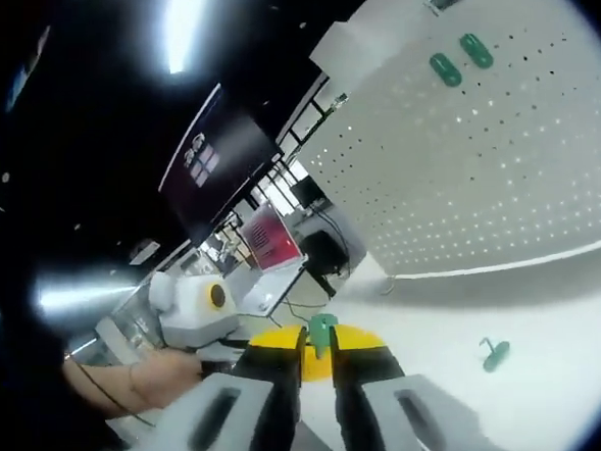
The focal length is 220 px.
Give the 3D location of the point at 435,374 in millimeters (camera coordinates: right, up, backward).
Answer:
(184, -212, -203)

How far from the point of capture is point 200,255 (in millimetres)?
5732

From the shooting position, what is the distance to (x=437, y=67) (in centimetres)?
16.2

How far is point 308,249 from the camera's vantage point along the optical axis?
275.7 cm

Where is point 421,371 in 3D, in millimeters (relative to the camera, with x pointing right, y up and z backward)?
(174, -217, -225)

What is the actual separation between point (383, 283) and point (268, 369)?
1.650 feet

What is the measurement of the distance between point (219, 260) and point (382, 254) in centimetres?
491.4

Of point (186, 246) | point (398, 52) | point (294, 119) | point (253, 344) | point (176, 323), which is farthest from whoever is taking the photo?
point (186, 246)

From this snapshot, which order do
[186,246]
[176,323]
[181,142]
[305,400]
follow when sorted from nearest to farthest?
[176,323] < [305,400] < [181,142] < [186,246]

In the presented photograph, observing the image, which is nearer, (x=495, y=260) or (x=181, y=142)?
(x=495, y=260)

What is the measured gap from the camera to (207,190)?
2.452 ft

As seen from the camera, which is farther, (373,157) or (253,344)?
(373,157)

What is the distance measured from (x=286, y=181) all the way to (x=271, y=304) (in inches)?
198.87

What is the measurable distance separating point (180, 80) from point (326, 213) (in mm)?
2331

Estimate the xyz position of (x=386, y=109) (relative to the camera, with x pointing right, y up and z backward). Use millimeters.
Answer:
(117, 162, -252)

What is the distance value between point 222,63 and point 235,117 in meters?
2.05

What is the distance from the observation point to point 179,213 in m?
0.86

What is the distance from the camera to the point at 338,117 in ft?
1.04

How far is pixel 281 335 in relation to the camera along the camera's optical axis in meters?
0.09

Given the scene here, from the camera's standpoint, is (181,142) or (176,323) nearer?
(176,323)

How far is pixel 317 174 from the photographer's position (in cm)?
44.7

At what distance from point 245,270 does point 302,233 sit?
6.385 feet

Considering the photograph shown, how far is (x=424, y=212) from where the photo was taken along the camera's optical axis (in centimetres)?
31.4
